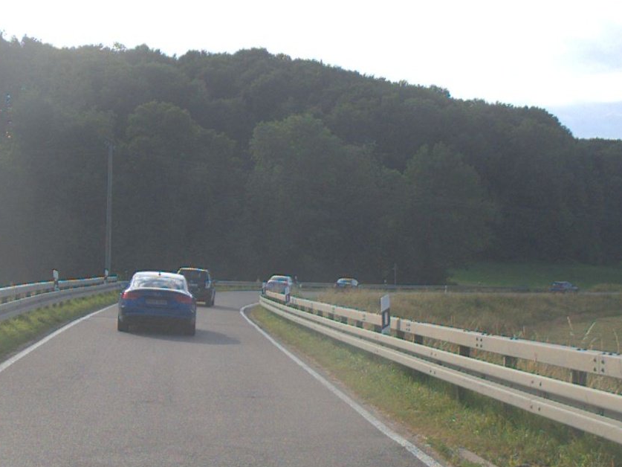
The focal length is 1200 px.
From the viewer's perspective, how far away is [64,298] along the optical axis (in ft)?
120

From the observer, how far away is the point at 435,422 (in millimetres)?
12043

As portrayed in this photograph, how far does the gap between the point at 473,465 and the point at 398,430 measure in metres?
2.06

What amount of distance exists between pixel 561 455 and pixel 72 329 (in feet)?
55.1

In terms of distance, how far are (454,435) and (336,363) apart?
8.52 meters

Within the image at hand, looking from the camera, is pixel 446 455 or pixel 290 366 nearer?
pixel 446 455

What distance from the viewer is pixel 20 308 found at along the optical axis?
87.8 ft

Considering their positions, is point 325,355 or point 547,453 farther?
point 325,355

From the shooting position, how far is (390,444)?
10.6 m

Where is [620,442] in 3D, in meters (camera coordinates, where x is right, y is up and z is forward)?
(2.28, -1.48, 9.10)

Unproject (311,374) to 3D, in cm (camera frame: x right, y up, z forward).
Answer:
(-1, -195, 1734)

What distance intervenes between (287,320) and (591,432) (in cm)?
2349

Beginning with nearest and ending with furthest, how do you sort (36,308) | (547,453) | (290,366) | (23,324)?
(547,453)
(290,366)
(23,324)
(36,308)

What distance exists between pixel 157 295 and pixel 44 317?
9.83 ft

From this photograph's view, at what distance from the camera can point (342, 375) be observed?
57.3 ft

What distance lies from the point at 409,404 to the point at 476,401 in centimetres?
87

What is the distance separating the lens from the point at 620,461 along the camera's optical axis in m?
8.72

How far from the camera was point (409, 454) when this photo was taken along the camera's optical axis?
10158 mm

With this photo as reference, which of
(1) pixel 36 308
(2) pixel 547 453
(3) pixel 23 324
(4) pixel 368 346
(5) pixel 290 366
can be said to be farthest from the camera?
(1) pixel 36 308

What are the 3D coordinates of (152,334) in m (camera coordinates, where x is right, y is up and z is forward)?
(-3.27, -1.98, 24.61)

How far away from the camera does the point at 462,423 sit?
11.3 m

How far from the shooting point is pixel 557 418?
1025 cm

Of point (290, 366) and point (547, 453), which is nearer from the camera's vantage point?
point (547, 453)
